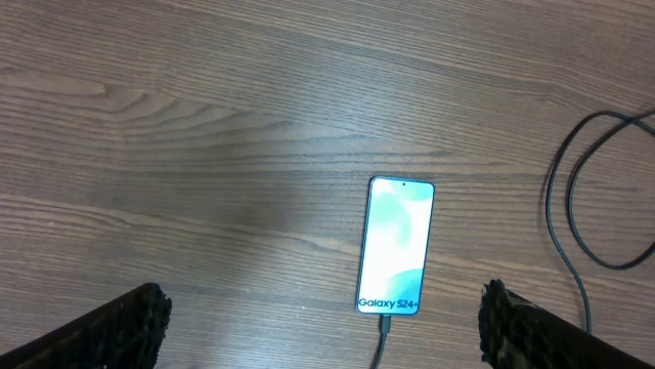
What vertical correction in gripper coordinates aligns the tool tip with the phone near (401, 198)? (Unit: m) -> down: 0.105
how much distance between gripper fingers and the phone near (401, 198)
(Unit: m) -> 0.291
